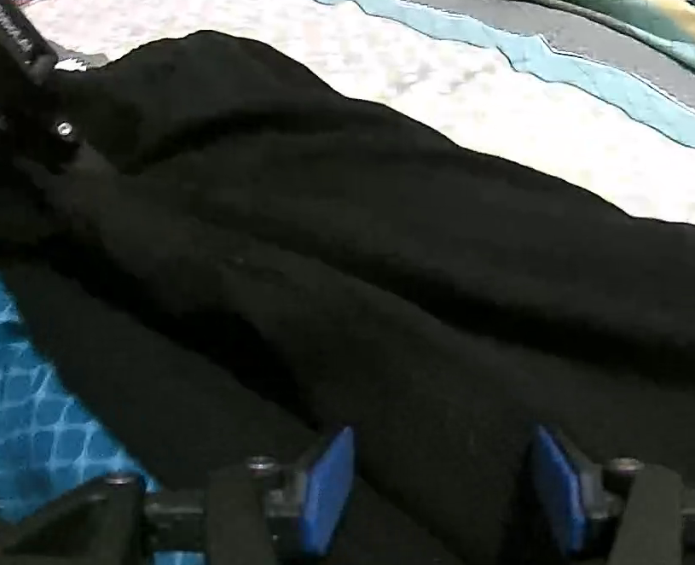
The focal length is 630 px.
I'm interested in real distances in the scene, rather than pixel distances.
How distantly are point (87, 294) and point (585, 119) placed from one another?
13.89 inches

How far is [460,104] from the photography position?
1.343 ft

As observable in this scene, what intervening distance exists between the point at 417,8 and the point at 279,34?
0.20 m

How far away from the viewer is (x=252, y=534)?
7.5 centimetres

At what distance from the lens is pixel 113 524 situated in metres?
0.08

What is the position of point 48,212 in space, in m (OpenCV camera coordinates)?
(-0.116, -0.026, 0.224)

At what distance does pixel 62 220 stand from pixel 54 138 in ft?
0.12

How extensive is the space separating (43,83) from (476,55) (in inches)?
14.98

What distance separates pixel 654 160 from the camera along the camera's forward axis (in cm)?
38.0

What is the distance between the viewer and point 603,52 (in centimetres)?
54.5

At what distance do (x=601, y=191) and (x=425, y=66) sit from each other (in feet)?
0.60

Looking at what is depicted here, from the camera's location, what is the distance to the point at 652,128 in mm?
426

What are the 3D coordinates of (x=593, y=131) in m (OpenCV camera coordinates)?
(0.166, -0.104, 0.402)

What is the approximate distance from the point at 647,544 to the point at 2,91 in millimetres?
239

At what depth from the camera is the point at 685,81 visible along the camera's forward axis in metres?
0.52

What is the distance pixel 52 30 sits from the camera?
531 mm

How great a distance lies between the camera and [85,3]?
60.6 centimetres

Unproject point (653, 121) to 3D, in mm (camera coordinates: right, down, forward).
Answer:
(230, -125, 433)
